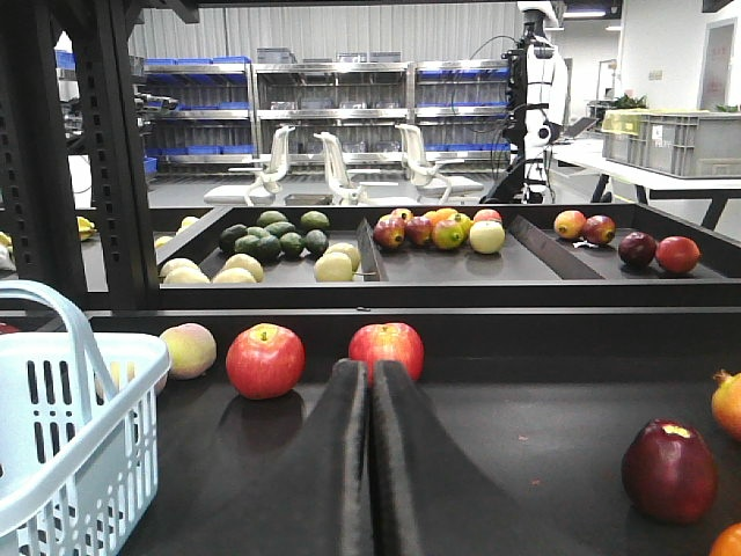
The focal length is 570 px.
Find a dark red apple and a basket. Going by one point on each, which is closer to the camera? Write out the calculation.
Dark red apple: pixel (669, 474), depth: about 49.1 cm
Basket: pixel (78, 451), depth: about 38.3 cm
Compare the depths: 38.3 < 49.1
Closer to the camera: basket
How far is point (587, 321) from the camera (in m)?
0.84
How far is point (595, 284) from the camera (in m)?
0.94
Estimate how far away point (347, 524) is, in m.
0.06
